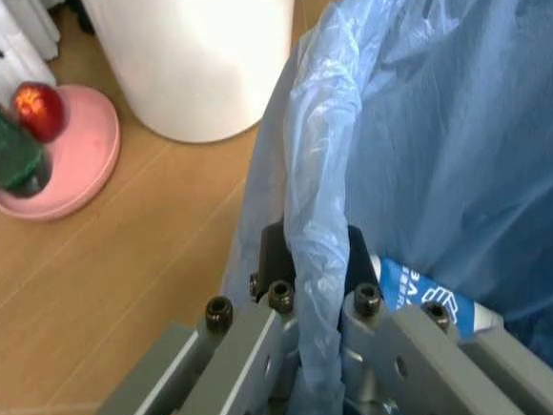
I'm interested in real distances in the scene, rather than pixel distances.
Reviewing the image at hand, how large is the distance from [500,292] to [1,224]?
0.672 m

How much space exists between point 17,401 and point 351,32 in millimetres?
525

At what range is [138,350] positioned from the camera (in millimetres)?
436

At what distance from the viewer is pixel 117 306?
45.9 cm

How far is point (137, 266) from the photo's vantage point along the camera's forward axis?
0.484m

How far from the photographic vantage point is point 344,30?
11.4 centimetres

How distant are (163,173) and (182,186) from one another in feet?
0.139

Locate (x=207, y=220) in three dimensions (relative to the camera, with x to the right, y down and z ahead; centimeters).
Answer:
(-11.4, 1.7, 51.7)

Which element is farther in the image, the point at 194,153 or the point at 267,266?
the point at 194,153

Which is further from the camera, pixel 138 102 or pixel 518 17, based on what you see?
pixel 138 102

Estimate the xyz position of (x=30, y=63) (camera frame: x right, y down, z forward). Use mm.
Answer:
(-424, -186, 540)

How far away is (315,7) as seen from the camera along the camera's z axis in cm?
74.3

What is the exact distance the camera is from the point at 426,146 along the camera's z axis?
193 mm

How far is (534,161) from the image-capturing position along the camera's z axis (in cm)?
18.1

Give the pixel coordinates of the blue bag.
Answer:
(314, 301)

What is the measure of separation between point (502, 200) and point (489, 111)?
0.051 m

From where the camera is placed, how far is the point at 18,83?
528mm
